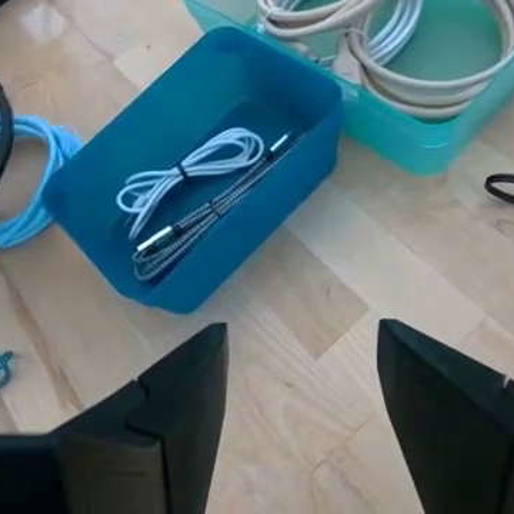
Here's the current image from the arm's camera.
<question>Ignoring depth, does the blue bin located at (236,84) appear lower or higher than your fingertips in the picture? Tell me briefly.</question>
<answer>The blue bin located at (236,84) is higher in the picture.</answer>
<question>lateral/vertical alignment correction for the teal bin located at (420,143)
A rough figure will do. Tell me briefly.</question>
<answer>Slide 92 mm right and 22 mm up.</answer>
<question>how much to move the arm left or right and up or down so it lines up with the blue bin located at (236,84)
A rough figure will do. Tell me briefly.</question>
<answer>The move is 25 mm left and 56 mm up.</answer>
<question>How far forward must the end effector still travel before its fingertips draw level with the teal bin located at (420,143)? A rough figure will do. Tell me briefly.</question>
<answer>198 mm or so.</answer>
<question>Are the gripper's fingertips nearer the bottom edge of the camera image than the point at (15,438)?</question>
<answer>No.</answer>
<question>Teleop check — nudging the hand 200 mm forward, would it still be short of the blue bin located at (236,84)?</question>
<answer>yes</answer>
